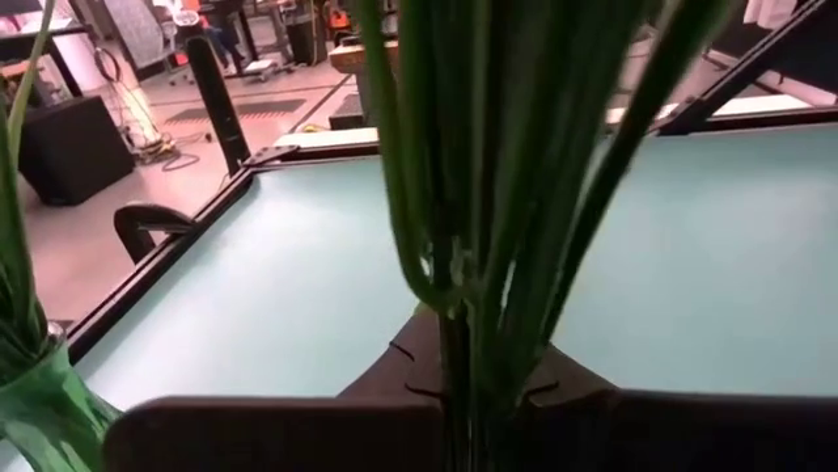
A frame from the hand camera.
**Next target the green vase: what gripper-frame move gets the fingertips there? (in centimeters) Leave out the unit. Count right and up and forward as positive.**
[-14.0, -5.5, +2.1]

